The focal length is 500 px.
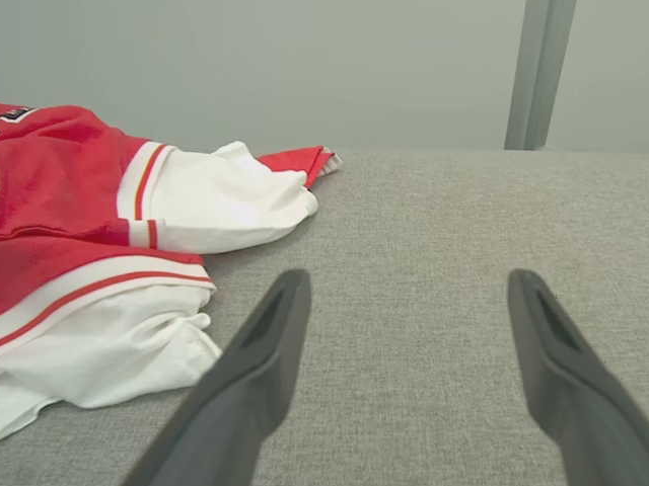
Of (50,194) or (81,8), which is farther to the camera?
(81,8)

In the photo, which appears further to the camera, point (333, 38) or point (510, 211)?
point (333, 38)

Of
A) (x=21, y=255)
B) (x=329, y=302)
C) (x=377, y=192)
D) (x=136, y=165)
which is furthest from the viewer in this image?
(x=377, y=192)

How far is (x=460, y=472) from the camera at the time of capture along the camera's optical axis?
0.604 feet

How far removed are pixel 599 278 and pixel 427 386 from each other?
12.9 cm

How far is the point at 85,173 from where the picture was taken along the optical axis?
28.8cm

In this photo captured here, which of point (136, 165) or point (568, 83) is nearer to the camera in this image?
point (136, 165)

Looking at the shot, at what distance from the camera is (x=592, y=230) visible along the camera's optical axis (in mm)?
305

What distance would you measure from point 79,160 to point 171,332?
12.7 centimetres

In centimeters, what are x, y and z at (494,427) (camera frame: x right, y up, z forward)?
(7.1, -7.8, 19.7)

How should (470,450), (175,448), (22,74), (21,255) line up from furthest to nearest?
(22,74) → (21,255) → (470,450) → (175,448)

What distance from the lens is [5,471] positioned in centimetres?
20.5

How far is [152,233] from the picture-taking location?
0.253 m

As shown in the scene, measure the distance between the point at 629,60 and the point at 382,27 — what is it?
1.183 ft

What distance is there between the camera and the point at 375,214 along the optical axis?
1.109 feet

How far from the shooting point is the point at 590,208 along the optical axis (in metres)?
0.331

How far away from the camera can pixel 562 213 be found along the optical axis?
12.80 inches

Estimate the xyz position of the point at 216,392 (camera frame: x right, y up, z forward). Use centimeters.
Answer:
(-1.6, -2.2, 7.5)

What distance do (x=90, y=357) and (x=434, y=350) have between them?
5.96 inches

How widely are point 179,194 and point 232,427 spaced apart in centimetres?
26.7

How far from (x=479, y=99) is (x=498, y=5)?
0.128 meters

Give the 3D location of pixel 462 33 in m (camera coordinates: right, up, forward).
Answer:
(0.191, 0.290, 0.670)

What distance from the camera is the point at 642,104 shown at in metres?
0.695
